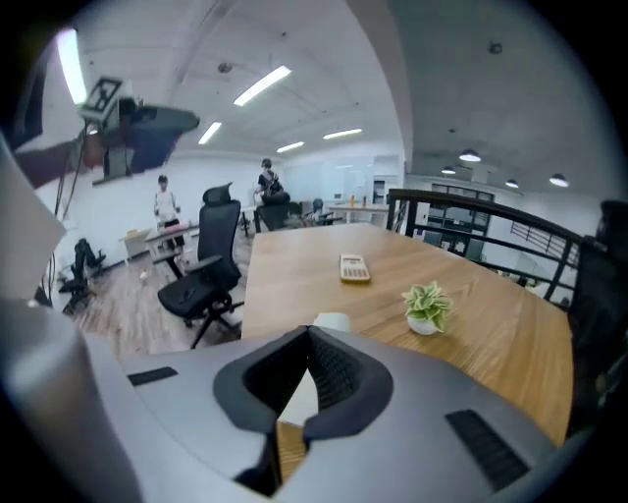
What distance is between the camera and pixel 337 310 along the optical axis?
280 millimetres

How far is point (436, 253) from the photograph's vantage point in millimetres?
499

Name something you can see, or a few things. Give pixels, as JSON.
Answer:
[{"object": "case", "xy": [332, 321]}]

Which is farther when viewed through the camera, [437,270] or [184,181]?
[184,181]

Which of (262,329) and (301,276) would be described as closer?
(262,329)

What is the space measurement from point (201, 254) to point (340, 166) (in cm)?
543.2

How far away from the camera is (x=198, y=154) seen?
3898 millimetres

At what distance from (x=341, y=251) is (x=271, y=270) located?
0.27 m

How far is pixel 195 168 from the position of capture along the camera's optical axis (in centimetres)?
397.7

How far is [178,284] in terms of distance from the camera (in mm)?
943

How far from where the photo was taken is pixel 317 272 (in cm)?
42.6

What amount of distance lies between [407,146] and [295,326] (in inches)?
161.61

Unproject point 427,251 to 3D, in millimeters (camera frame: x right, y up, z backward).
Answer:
(477, 8, -523)

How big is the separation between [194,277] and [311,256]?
1.11 meters

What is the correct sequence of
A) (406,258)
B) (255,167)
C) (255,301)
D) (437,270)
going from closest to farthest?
(255,301) < (437,270) < (406,258) < (255,167)

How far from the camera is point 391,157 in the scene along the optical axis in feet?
13.76

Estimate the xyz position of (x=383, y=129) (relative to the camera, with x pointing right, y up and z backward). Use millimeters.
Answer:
(2354, 4098, -3766)

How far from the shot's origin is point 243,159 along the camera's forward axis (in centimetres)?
522.4
